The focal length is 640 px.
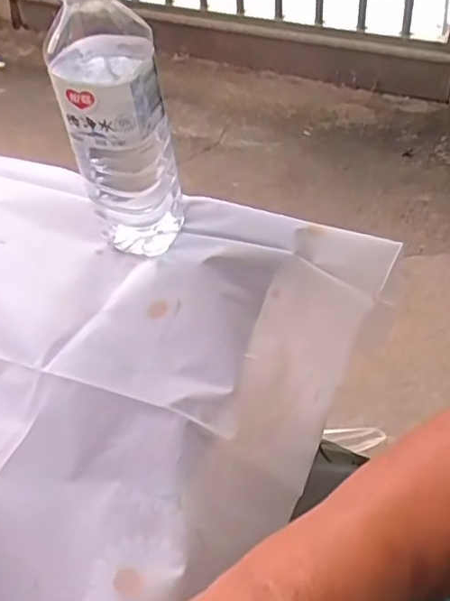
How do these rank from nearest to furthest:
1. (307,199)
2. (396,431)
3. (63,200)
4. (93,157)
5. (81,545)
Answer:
(81,545) < (93,157) < (63,200) < (396,431) < (307,199)

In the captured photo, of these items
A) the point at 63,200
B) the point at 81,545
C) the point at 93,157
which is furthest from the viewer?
the point at 63,200

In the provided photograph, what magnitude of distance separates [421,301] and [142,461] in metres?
0.877

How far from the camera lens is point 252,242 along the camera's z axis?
1.592 ft

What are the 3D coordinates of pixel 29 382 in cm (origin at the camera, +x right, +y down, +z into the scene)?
(-12.2, 5.1, 41.4)

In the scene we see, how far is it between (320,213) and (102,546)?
1130 millimetres

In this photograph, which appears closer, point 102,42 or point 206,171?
point 102,42

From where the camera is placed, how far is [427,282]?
3.869 ft

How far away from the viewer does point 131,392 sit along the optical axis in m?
0.392

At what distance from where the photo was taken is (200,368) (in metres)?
0.412

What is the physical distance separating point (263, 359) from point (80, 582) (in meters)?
0.168

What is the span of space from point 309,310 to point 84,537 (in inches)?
8.35

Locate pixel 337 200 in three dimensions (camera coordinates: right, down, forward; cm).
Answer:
(24.7, -21.8, 139.1)

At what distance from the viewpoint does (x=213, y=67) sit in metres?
1.895

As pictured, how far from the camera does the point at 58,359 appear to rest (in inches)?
16.35

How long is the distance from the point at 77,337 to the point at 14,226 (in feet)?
0.413

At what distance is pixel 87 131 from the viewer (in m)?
0.417

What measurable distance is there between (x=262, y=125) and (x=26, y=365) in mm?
1335

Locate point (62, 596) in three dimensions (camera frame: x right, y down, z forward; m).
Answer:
(-0.078, 0.143, 0.324)

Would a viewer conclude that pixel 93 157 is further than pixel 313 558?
Yes

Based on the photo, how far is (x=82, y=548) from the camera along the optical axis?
1.119 ft

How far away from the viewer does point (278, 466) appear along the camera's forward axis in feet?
1.254
